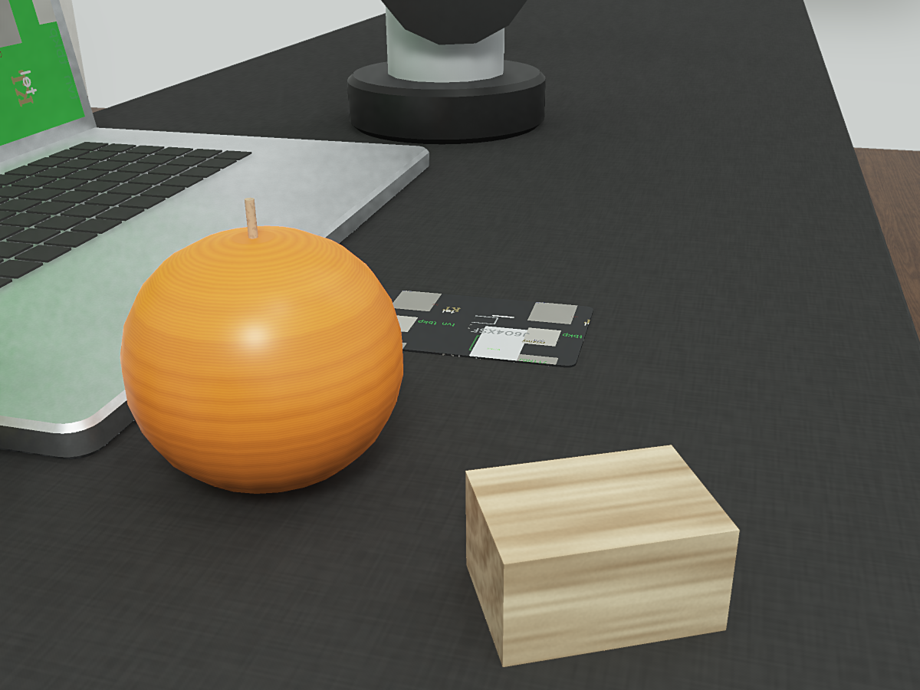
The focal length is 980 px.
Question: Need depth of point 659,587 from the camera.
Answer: About 20.8 cm from the camera.

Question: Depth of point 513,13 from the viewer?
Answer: Its depth is about 61.0 cm.

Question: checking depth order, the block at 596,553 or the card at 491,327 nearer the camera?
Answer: The block is in front.

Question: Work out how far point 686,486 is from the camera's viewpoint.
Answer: 22.1 cm or so.

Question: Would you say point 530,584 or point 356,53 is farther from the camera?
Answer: I'd go with point 356,53.

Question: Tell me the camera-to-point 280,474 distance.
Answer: Close to 24.5 cm.

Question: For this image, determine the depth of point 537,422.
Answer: I'd estimate 30.3 cm.

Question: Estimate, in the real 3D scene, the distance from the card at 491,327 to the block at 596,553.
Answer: ~17.4 cm

